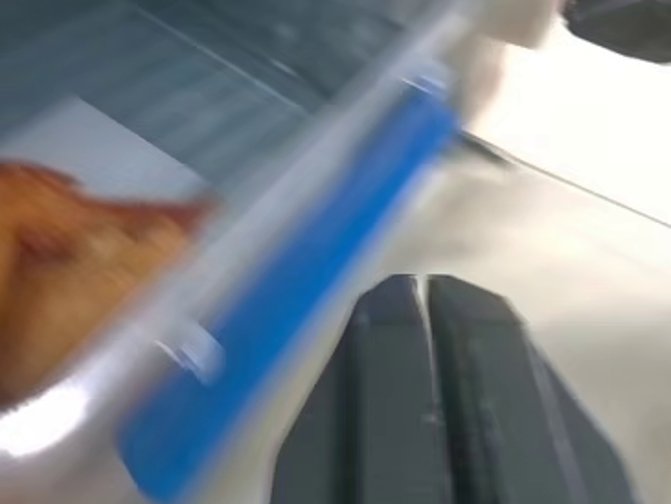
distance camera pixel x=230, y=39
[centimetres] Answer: 30.8 cm.
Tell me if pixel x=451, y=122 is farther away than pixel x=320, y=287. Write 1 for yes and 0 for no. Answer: 1
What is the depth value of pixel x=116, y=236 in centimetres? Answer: 20.8 cm.
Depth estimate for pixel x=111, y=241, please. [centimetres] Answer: 20.6 cm.
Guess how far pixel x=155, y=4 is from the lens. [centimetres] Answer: 31.6 cm.
